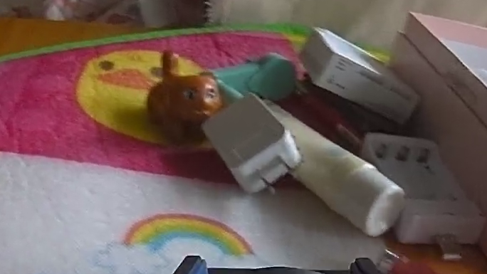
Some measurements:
Suppose the image is mirrored across its horizontal midline. Is the white case @ (x=423, y=195) then left or right of centre?
=> right
Dragging a cursor across the photo from the right edge to the left edge, which would it pass first, the white tube or the brown toy animal?
=> the white tube
In a copy of this image mirrored left-to-right, is the white tube to the left or right of the brown toy animal?
=> left
